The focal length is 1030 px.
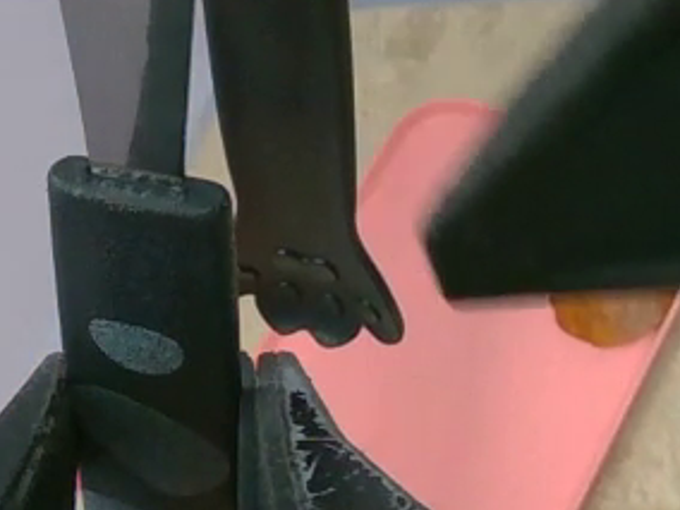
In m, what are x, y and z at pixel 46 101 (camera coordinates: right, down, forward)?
(-0.207, -0.108, 0.702)

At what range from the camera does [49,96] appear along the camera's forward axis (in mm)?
702

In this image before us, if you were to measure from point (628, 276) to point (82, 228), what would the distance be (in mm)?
58

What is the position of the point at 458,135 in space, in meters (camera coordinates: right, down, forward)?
(0.073, -0.077, 0.666)

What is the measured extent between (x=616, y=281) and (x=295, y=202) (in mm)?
59

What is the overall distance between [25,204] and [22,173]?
0.022 metres

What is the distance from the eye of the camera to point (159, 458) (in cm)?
12.5

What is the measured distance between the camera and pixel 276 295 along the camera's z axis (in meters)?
0.167

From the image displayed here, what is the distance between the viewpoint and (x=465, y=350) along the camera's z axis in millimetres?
585

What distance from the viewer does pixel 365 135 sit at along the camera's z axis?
70.7 centimetres

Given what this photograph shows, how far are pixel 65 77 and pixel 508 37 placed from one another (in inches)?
12.13

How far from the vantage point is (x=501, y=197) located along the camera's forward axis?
0.343 ft

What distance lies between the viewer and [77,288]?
114 mm

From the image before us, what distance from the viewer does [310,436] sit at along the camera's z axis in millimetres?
109

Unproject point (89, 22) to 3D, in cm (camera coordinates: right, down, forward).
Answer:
(-2.8, -2.6, 11.0)

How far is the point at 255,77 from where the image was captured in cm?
14.2
